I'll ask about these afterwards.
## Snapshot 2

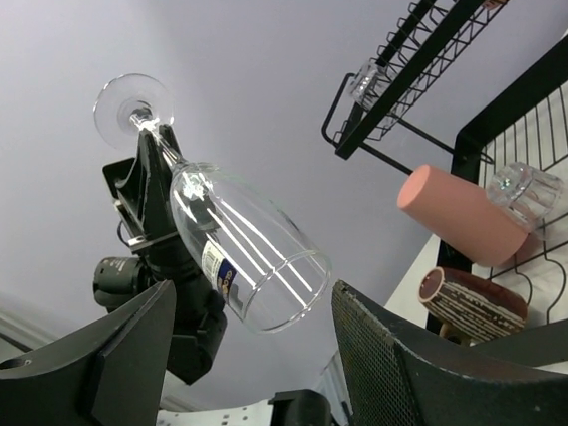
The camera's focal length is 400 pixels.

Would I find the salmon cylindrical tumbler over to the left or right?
right
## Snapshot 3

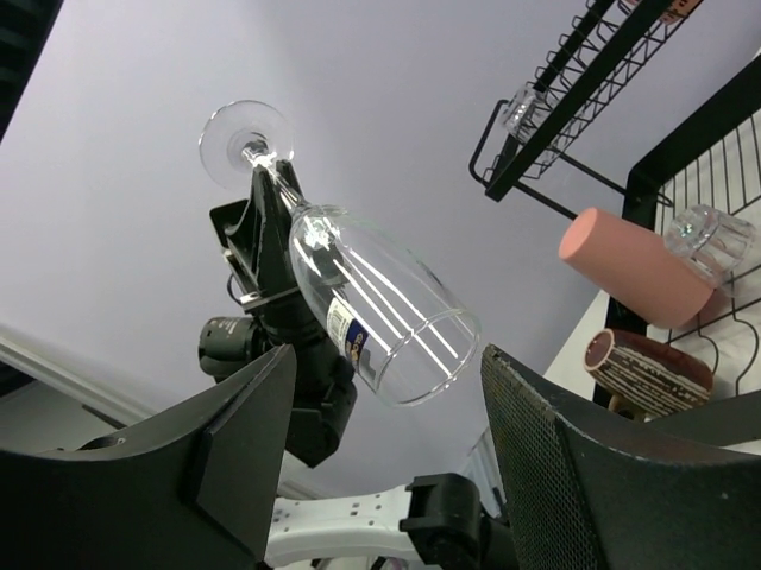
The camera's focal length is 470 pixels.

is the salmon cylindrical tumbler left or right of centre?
right
